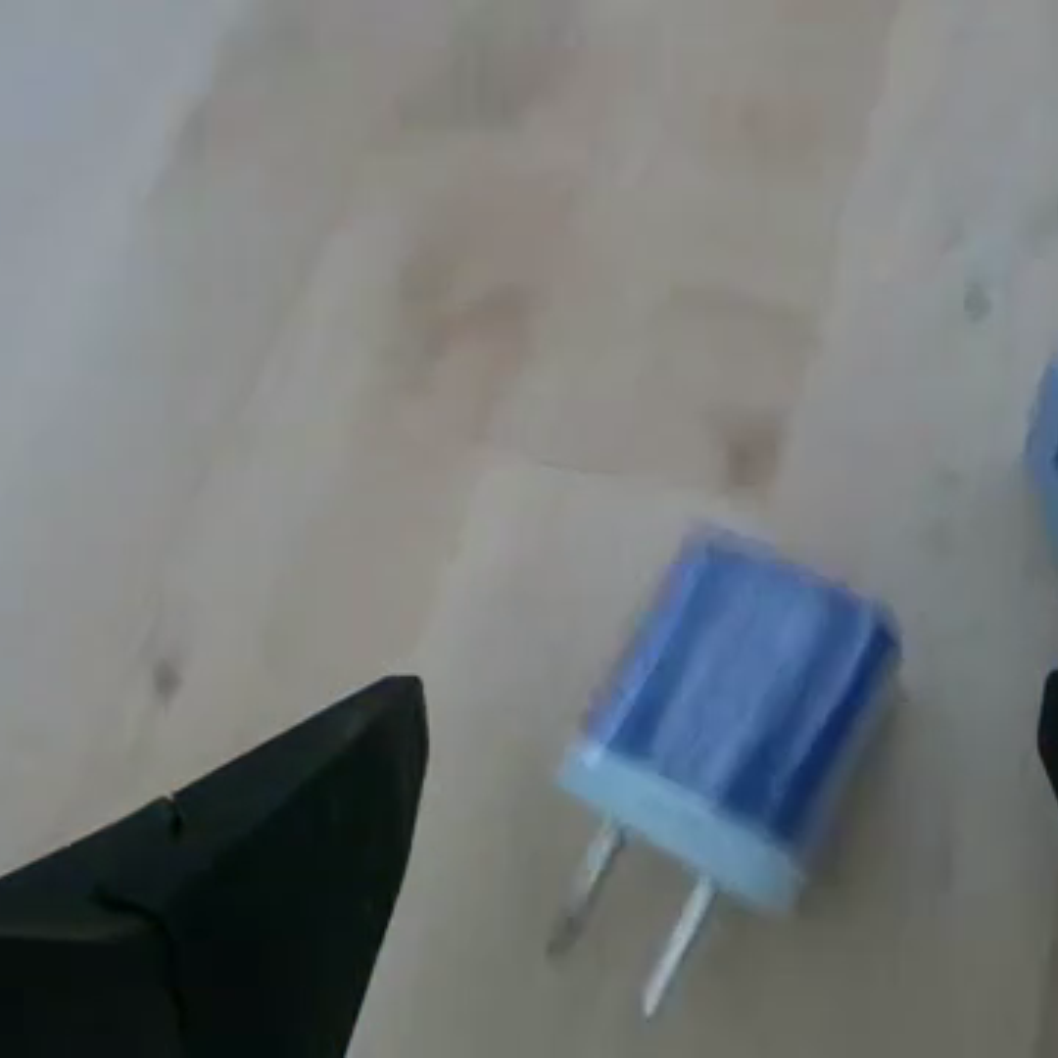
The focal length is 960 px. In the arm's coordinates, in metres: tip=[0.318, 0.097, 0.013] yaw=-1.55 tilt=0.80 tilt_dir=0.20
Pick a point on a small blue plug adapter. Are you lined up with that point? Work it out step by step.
Small blue plug adapter: pixel (730, 706)
Going straight down, the gripper lands at: (730, 704)
Gap right in the image ≈ 0.001 m
Gap up in the image ≈ -0.001 m
Image right, in the arm's axes = (cos(yaw), sin(yaw)) = (cos(-1.55), sin(-1.55)) = (0.021, -1.000)
Image up, in the arm's axes = (-sin(yaw), cos(yaw)) = (1.000, 0.021)
Move = gap right × image right + gap up × image up = 0.001 × (0.021, -1.000) + (-0.001) × (1.000, 0.021) = (-0.001, -0.001) m
Target = tip + move = (0.318, 0.097) + (-0.001, -0.001) = (0.317, 0.096) m
Distance to move = √((-0.001)² + (-0.001)²) = 0.001 m
Lined up (within 0.02 m)? 0.001 < 0.02, so yes
